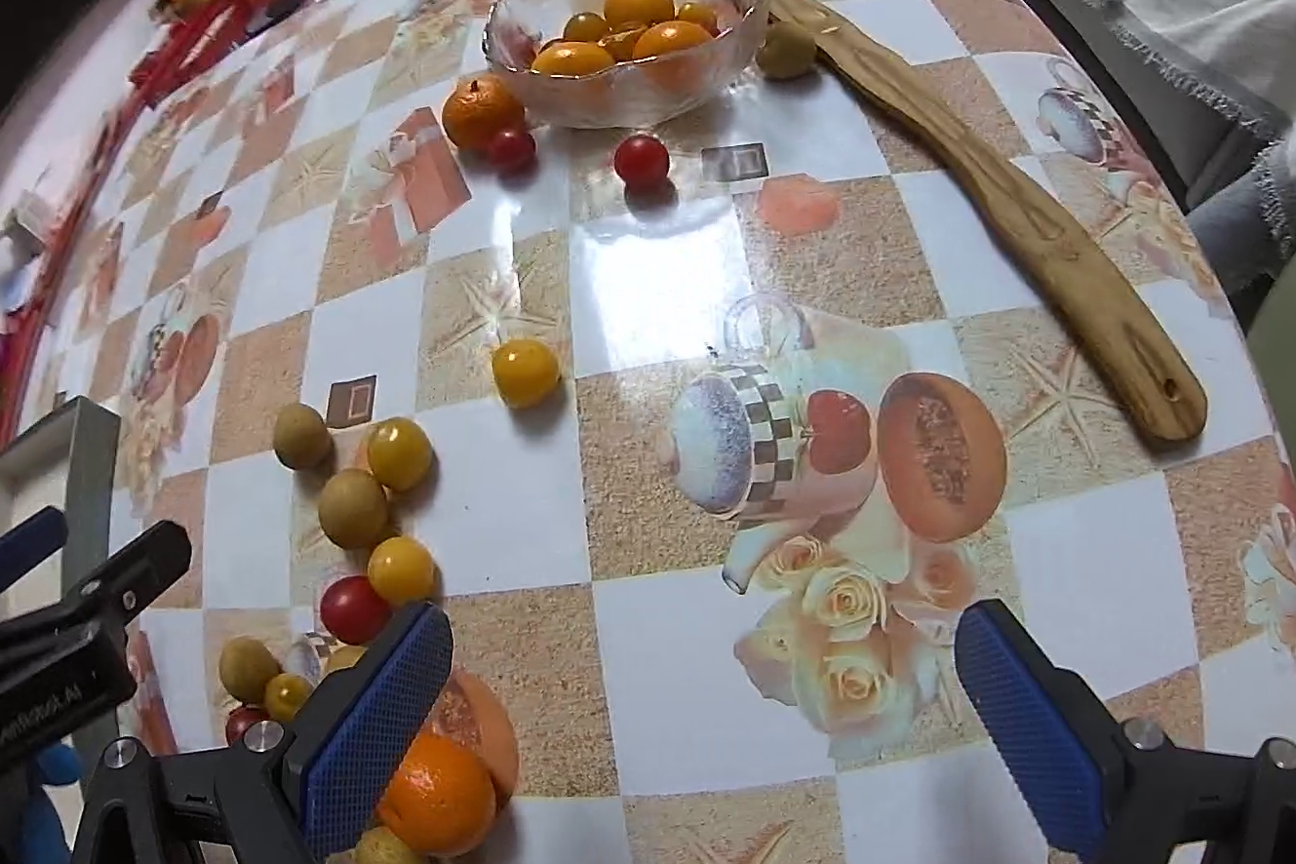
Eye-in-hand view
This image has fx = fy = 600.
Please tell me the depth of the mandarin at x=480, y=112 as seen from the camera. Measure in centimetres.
21.6 centimetres

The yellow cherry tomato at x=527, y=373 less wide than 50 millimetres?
Yes

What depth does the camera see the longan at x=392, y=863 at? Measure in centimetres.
13.3 centimetres

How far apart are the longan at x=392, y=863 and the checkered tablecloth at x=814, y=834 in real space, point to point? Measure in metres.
0.130 metres

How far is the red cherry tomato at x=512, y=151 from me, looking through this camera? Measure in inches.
8.7 inches

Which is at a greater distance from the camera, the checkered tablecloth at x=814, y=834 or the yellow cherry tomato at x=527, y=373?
The yellow cherry tomato

